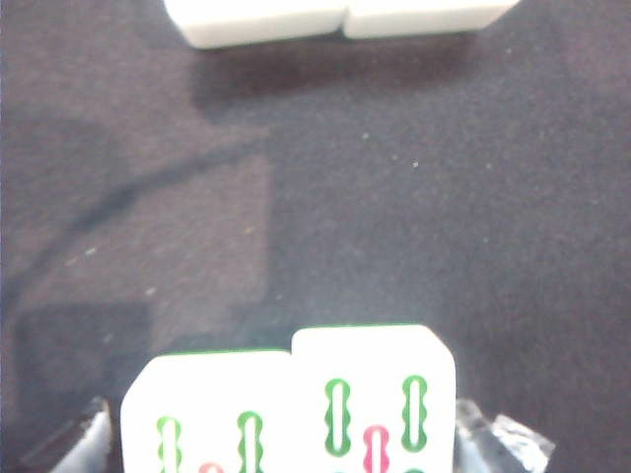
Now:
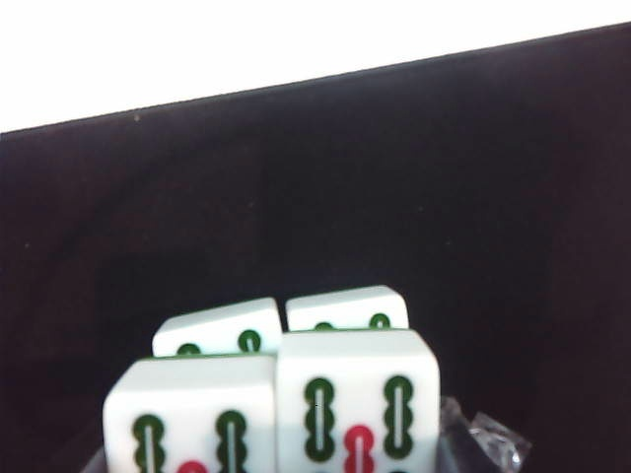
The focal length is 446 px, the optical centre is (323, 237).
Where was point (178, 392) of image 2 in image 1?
moved
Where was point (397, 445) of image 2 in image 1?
moved
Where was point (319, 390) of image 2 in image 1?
moved
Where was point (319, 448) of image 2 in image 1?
moved
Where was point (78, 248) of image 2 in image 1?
out of view
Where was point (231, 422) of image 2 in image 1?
moved
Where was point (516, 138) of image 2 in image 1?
out of view
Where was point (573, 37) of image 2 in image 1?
out of view
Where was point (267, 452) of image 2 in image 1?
moved
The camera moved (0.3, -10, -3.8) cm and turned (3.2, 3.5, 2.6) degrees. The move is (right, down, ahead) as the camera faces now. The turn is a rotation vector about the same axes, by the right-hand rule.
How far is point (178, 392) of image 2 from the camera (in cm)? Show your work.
Match in image 1: it moved, so can't triangulate
Depth by eye ≈ 9.0 cm
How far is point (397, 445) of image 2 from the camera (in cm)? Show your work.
Match in image 1: it moved, so can't triangulate
Depth by eye ≈ 9.2 cm
